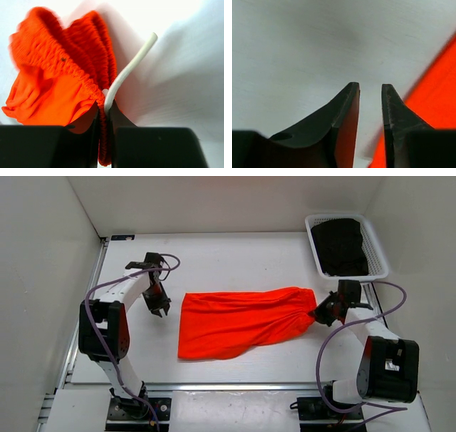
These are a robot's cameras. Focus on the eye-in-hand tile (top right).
* **measured depth of the spot at (x=327, y=109):** 10.5 cm
* **estimated 3D distance, the spot at (x=240, y=79) to the spot at (x=385, y=32):** 12.7 cm
* **the spot at (x=240, y=79)/the spot at (x=450, y=67) closer to camera:** the spot at (x=450, y=67)
